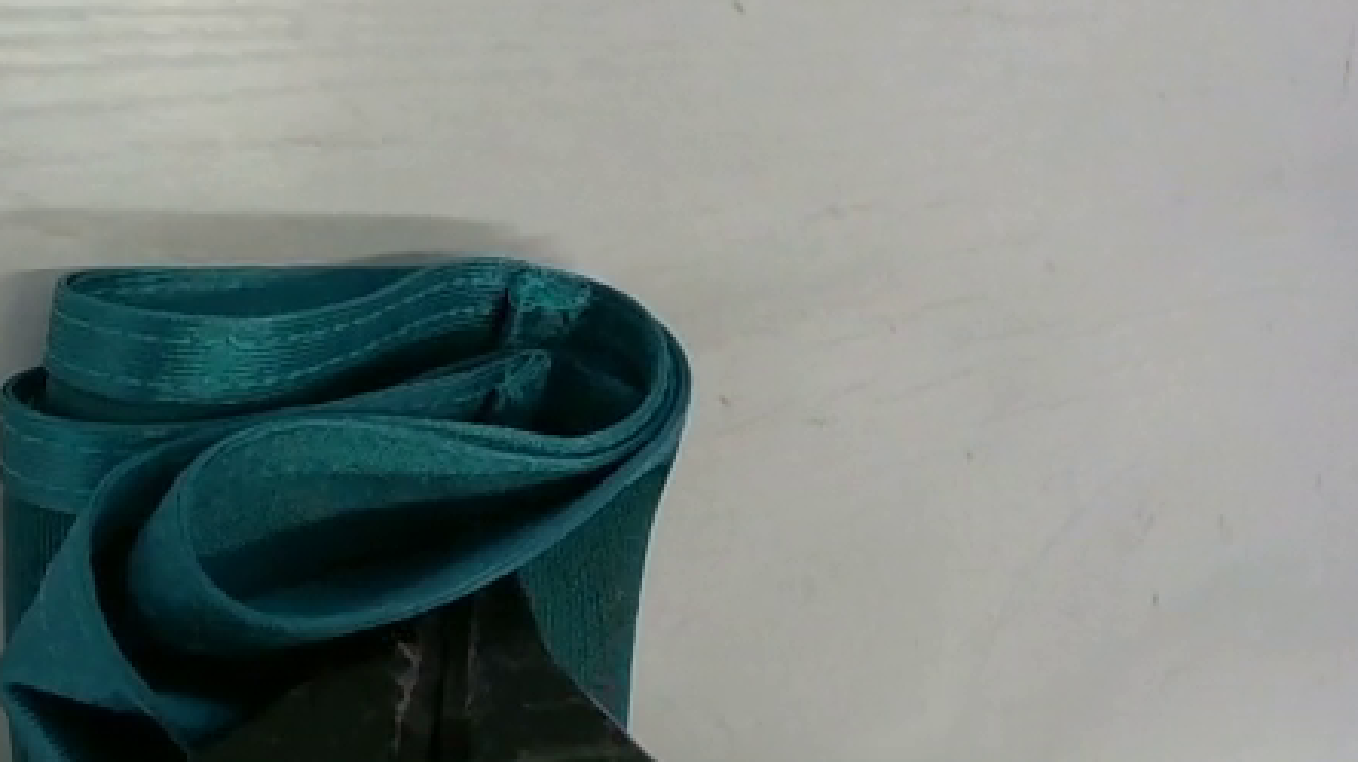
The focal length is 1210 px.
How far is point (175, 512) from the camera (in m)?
0.104
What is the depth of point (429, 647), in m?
0.110
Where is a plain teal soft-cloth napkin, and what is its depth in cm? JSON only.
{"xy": [261, 463], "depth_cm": 11.1}
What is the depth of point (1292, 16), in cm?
25.1
